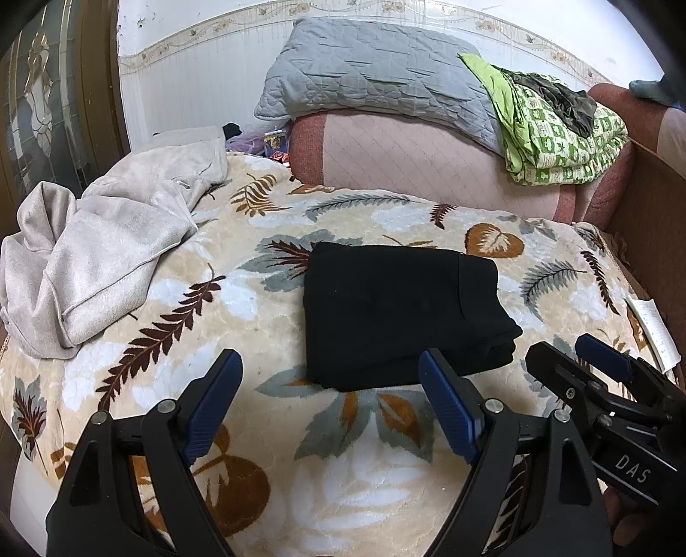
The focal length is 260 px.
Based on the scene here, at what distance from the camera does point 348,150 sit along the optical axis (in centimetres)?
54.9

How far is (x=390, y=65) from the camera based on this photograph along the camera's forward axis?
1.411 feet

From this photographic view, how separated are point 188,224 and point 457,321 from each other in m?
0.363

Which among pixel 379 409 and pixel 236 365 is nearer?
pixel 236 365

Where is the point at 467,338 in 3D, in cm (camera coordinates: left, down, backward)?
(-12.0, 5.1, -20.3)

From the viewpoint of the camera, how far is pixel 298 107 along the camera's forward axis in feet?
1.729

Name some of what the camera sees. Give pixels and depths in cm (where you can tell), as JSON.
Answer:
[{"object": "leaf-patterned blanket", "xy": [275, 424], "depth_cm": 18.7}, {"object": "crumpled beige garment", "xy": [99, 253]}, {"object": "grey quilt", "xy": [373, 73], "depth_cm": 43.8}, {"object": "black pants", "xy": [403, 313], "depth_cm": 22.9}, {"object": "pink bolster", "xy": [429, 167], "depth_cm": 52.8}, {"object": "green patterned blanket", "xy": [558, 137]}]

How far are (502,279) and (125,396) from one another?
0.484 metres

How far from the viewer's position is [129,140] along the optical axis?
0.799 meters

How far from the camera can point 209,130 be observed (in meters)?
0.630

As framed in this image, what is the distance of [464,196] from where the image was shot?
0.539 m

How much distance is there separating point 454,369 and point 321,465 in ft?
0.445

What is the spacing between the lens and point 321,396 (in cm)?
21.1

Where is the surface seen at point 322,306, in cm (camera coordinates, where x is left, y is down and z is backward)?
(0.6, 2.2, -22.5)

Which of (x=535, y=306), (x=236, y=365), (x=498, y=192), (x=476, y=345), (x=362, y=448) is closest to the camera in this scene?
(x=236, y=365)

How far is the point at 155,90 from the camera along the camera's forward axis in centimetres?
72.0

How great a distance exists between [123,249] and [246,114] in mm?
790

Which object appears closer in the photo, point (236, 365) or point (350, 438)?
point (236, 365)
